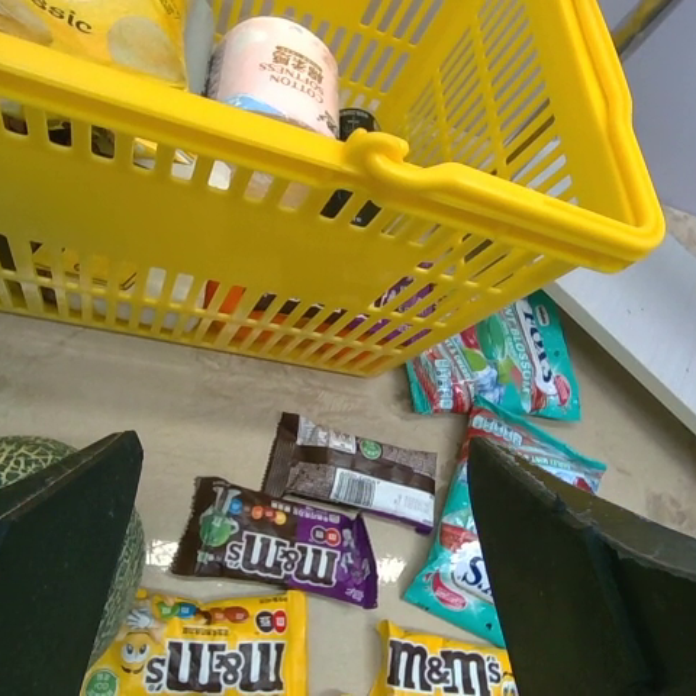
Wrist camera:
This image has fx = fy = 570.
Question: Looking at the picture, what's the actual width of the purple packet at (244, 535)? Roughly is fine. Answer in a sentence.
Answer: To fit around the purple packet at (244, 535), the fingers should spread 5 cm.

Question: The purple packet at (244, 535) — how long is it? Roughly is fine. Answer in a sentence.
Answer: Along its longest axis, the purple packet at (244, 535) measures 12 cm.

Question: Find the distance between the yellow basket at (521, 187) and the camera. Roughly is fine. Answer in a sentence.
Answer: Seen from the camera, the yellow basket at (521, 187) lies at a depth of 23 cm.

